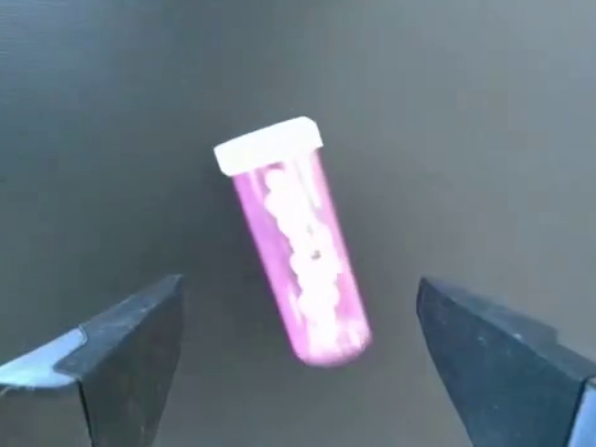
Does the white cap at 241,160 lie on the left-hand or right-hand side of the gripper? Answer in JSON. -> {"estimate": "left"}
